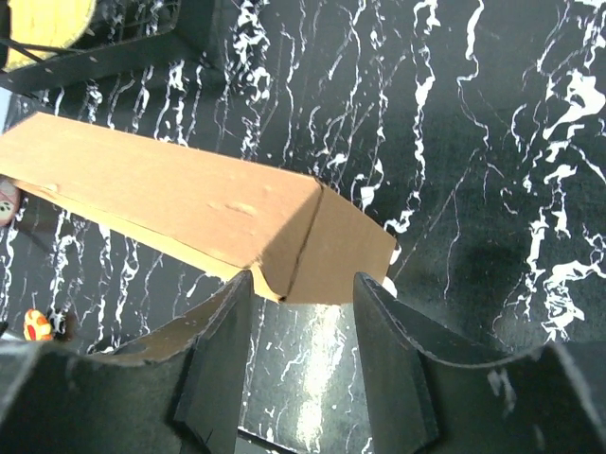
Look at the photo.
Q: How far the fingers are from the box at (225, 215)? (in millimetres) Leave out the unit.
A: 49
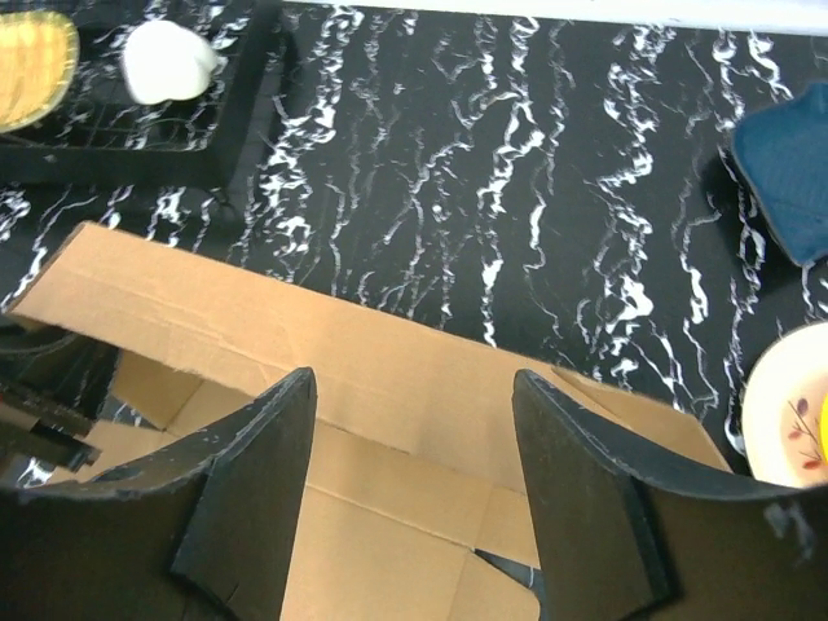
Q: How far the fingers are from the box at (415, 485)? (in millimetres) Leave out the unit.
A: 253
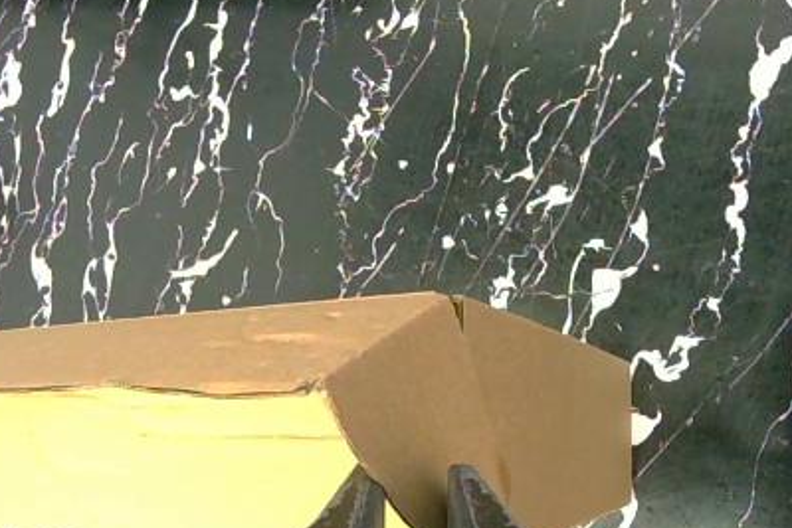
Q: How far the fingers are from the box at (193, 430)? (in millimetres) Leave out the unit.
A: 79
